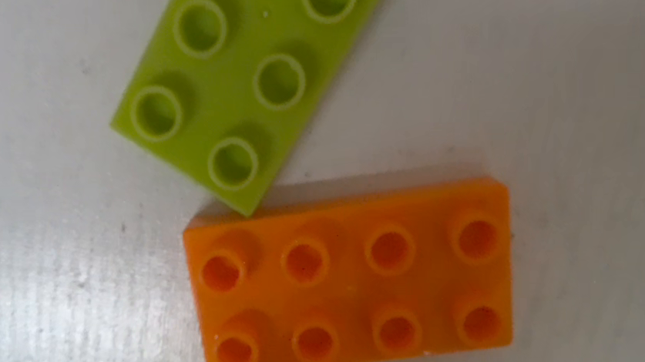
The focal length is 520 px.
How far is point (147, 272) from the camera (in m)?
0.118
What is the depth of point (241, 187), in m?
0.100
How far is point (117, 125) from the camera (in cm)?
9.9
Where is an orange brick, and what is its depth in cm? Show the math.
Position in the image: (377, 276)
Endpoints: (196, 299), (509, 260)
Span in pixels = √((509 − 196)² + (299 − 260)²) = 315 px
True span ≈ 6.3 cm
Depth = focal length × true span ÷ span in pixels = 520 × 6.3 ÷ 315 = 10.4 cm
